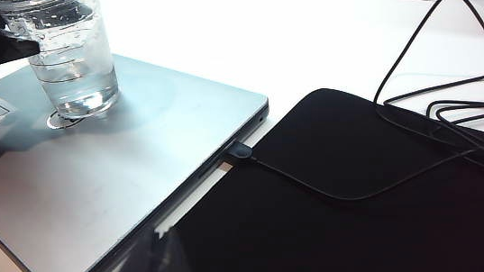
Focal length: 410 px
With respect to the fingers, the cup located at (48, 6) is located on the left.
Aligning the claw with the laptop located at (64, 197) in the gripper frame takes 3.7 inches to the left and 5.8 inches down.
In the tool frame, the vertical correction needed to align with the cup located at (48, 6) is 1.3 inches down.
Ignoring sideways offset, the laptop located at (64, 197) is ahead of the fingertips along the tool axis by 5.9 inches.
